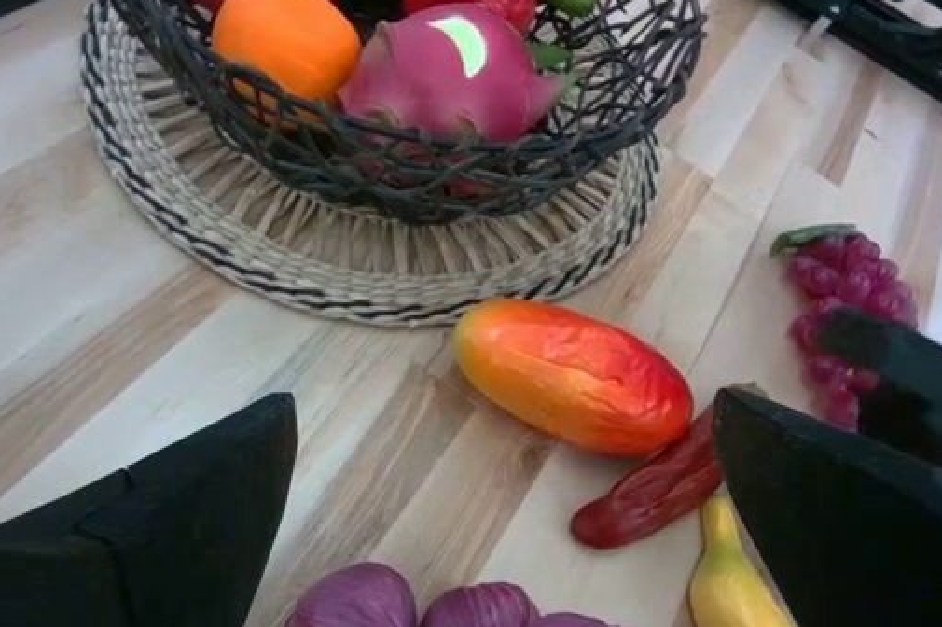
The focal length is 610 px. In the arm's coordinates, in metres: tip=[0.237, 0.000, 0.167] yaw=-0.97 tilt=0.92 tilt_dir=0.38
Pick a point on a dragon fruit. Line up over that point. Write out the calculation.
Dragon fruit: at (446, 81)
Spot straight below the gripper: (359, 564)
Error right in the image ≈ 0.010 m
Error up in the image ≈ 0.191 m
Image right, in the arm's axes = (cos(yaw), sin(yaw)) = (cos(-0.97), sin(-0.97)) = (0.565, -0.825)
Image up, in the arm's axes = (-sin(yaw), cos(yaw)) = (0.825, 0.565)
Move = error right * image right + error up * image up = 0.010 * (0.565, -0.825) + 0.191 * (0.825, 0.565) = (0.163, 0.100) m
New position = tip + move = (0.237, 0.000) + (0.163, 0.100) = (0.400, 0.100) m
Length of the move = sqrt(0.163^2 + 0.100^2) = 0.191 m
Lined up before the move (within 0.02 m)? 0.191 >= 0.02, so no
